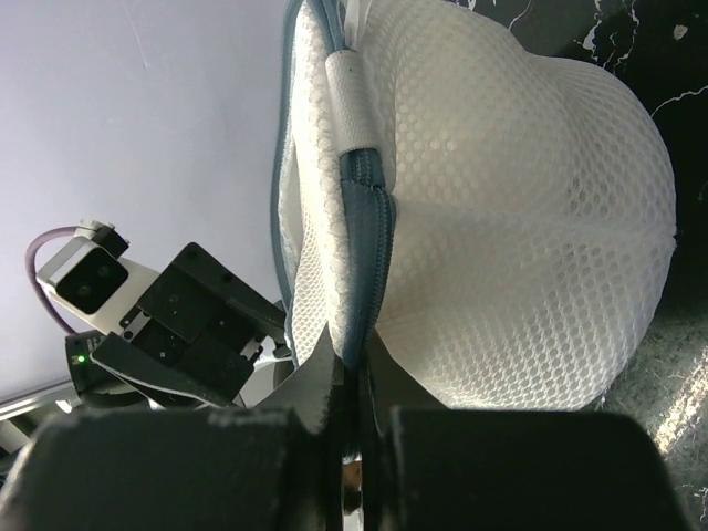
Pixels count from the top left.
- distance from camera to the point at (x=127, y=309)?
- 0.310 meters
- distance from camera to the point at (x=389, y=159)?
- 0.103 meters
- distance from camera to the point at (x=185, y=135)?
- 0.667 meters
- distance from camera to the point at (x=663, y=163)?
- 0.136 meters
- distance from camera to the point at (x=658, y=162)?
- 0.135 meters
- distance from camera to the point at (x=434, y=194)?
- 0.109 meters
